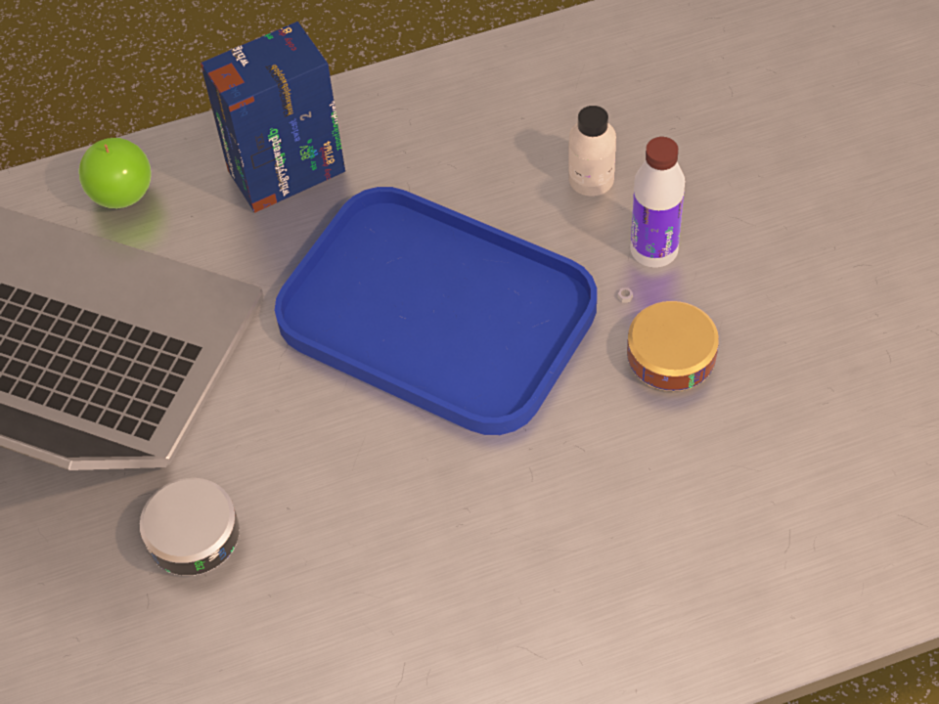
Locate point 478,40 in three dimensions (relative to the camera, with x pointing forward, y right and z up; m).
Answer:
(1.844, 0.010, 0.342)

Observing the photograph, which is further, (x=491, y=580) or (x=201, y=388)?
(x=201, y=388)

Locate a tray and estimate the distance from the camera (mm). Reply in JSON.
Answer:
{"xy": [437, 309], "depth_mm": 1644}

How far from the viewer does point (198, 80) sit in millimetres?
3028

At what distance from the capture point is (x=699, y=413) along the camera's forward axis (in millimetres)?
1569

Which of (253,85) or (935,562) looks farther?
(253,85)

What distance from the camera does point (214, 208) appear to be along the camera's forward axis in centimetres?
173.0

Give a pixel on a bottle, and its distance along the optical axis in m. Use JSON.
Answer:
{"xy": [592, 152], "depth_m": 1.662}

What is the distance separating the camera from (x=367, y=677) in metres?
1.438

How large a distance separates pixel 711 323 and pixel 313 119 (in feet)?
1.445

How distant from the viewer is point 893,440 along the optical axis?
5.066ft

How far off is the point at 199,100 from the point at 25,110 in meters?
0.311

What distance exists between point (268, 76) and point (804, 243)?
55.3 cm

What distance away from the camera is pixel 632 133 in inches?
69.34

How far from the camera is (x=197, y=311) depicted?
64.73 inches

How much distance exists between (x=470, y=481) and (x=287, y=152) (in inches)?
15.49

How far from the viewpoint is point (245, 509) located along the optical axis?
1533 millimetres

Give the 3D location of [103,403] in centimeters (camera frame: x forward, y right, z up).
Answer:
(158.9, -34.7, -4.9)

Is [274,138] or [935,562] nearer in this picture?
[935,562]
